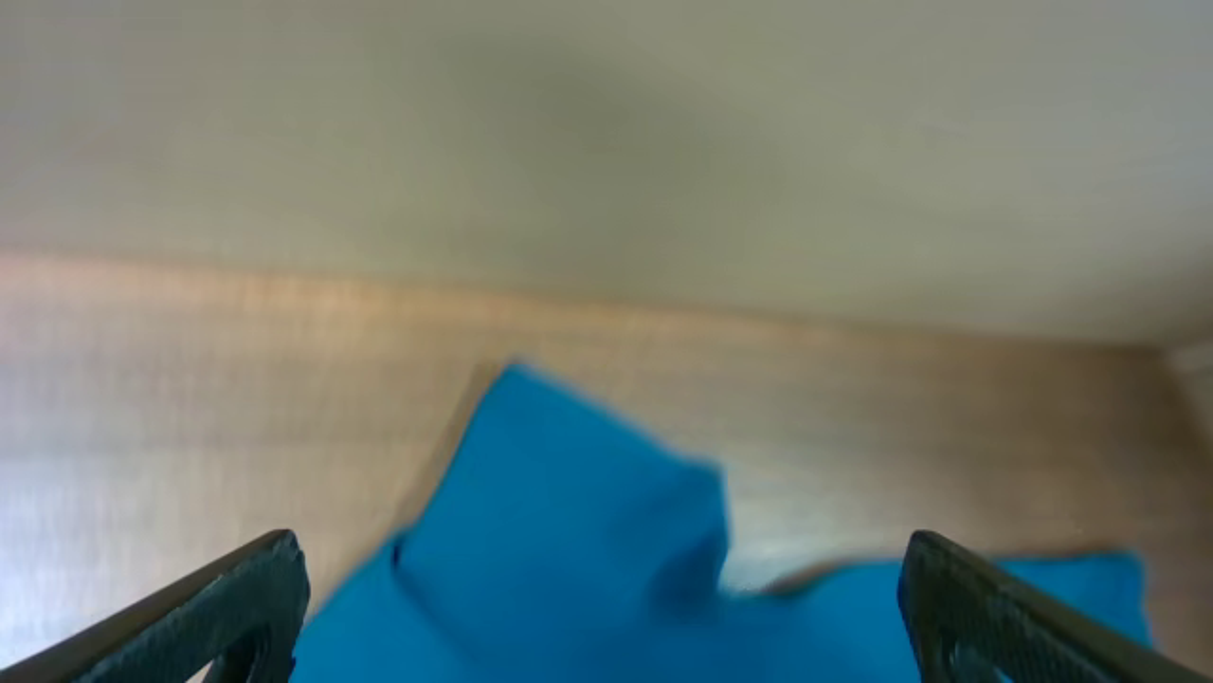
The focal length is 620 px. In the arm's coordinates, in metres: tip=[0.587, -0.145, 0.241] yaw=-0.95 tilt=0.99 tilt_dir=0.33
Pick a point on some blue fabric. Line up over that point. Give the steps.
Blue fabric: pixel (544, 581)
Where the gripper would land: (398, 624)
Error right in the picture ≈ 0.073 m
Error up in the picture ≈ 0.024 m
Picture right, in the arm's axes = (cos(yaw), sin(yaw)) = (cos(-0.95), sin(-0.95)) = (0.582, -0.813)
Picture up, in the arm's axes = (-sin(yaw), cos(yaw)) = (0.813, 0.582)
Move = error right × picture right + error up × picture up = 0.073 × (0.582, -0.813) + 0.024 × (0.813, 0.582) = (0.062, -0.045) m
New position = tip + move = (0.587, -0.145) + (0.062, -0.045) = (0.649, -0.190) m
Length of the move = √(0.062² + (-0.045)²) = 0.077 m
Lined up before the move (within 0.02 m)? 0.077 ≥ 0.02, so no
